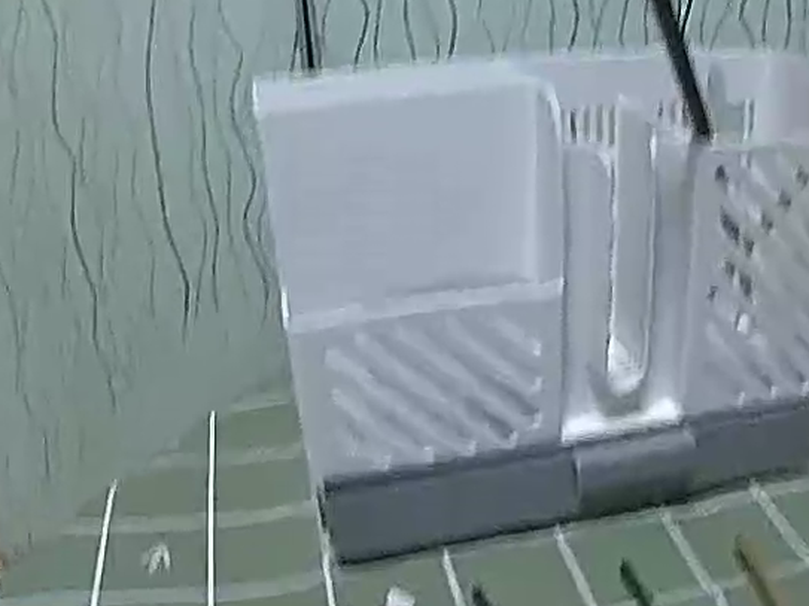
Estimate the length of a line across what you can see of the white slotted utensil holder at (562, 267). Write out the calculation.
True span ≈ 19.8 cm
Opposite edges: (550, 57), (616, 512)
Apparent span = √((616 - 550)² + (512 - 57)²) = 460 px
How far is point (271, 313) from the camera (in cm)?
77.9
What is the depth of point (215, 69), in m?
0.675
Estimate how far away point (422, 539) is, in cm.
36.9
